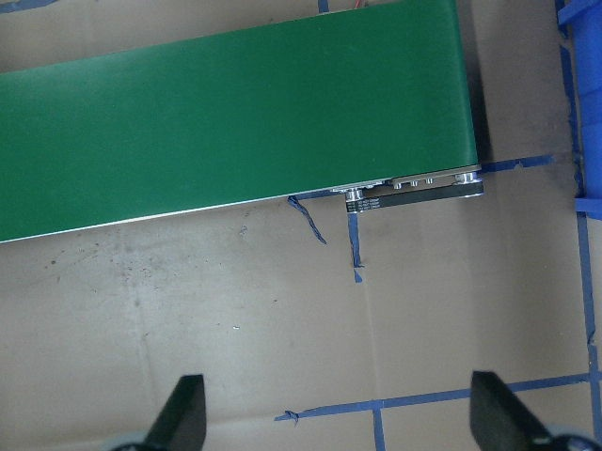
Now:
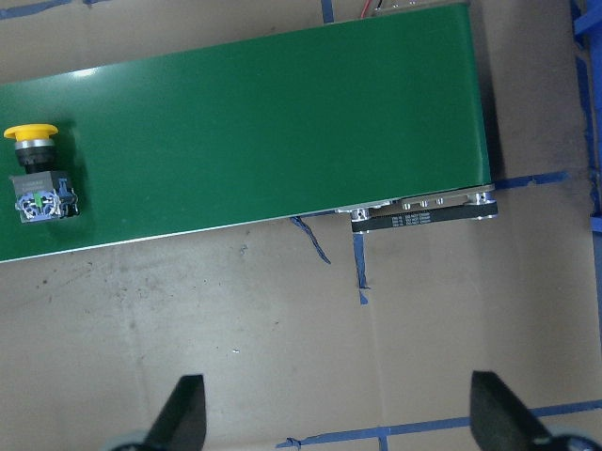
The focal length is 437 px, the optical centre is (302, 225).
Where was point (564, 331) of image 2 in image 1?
[550, 307]
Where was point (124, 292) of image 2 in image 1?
[129, 272]
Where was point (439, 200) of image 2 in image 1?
[429, 180]
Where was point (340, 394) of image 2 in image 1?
[336, 368]
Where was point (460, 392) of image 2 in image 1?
[450, 366]
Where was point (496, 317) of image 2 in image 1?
[484, 294]
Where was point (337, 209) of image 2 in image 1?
[333, 189]
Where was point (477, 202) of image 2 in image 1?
[464, 181]
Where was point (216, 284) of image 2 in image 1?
[217, 263]
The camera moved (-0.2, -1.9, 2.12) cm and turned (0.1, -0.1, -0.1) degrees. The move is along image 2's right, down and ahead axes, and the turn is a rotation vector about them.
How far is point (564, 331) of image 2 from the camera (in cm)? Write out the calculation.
Same point in image 1: (550, 307)
Lens distortion: small
Corrected for the turn = (550, 307) rotated by (-0.1, 0.1, 0.1) degrees = (551, 308)
Disparity in y = 308 - 331 = -23 px
Pixels from centre = 308 - 225 = 83 px
Depth = (focal length * move down - pixels from centre * move ahead) / disparity = (437 * (-1.9) - 83 * 2.12) / (-23) = (-830.3 - 175.96) / (-23) = -1006.26 / (-23) = 43.8 cm
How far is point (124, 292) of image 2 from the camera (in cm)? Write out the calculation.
Same point in image 1: (129, 272)
Lens distortion: small
Corrected for the turn = (129, 272) rotated by (-0.1, 0.1, 0.1) degrees = (130, 272)
Disparity in y = 272 - 292 = -20 px
Pixels from centre = 272 - 225 = 47 px
Depth = (focal length * move down - pixels from centre * move ahead) / disparity = (437 * (-1.9) - 47 * 2.12) / (-20) = (-830.3 - 99.64) / (-20) = -929.94 / (-20) = 46.5 cm
